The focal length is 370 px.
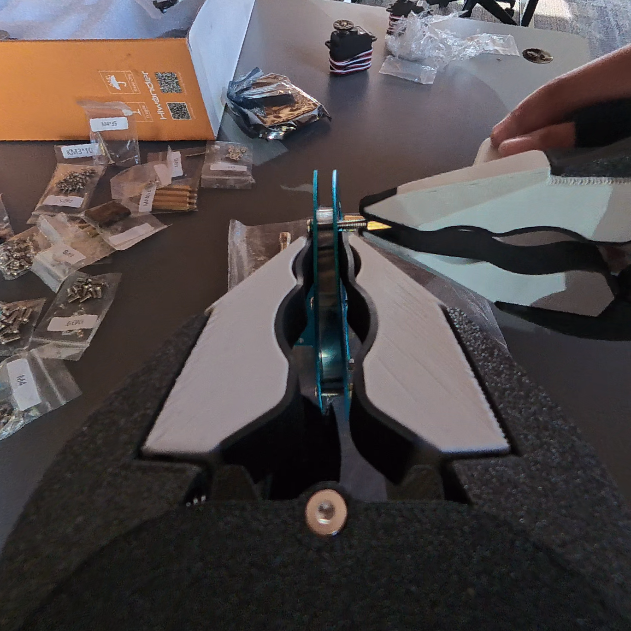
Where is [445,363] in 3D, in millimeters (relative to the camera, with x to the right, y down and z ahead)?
(28, 10, 80)

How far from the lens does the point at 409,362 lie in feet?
0.265

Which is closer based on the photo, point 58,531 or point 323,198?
point 58,531

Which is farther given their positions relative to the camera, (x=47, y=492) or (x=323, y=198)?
(x=323, y=198)

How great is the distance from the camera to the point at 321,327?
0.437 feet

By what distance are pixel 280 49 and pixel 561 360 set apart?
1.437ft

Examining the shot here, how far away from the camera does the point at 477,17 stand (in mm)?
1963

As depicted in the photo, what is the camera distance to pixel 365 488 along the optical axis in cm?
20.3

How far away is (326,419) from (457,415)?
6.10 inches

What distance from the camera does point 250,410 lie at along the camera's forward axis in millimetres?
73

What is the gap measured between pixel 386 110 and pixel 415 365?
355 millimetres

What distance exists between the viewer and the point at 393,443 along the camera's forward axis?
7.2cm

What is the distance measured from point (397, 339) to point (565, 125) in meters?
0.110

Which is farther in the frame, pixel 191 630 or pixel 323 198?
pixel 323 198

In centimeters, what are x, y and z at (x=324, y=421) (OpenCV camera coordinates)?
(0.6, 5.9, 21.8)

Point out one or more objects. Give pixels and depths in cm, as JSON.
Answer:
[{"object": "table", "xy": [415, 126], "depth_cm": 34.2}, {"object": "blue disc", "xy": [326, 289], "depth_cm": 13.3}, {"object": "orange box", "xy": [32, 88], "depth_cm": 29.0}]

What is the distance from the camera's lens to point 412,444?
6.8cm

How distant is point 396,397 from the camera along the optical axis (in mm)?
74
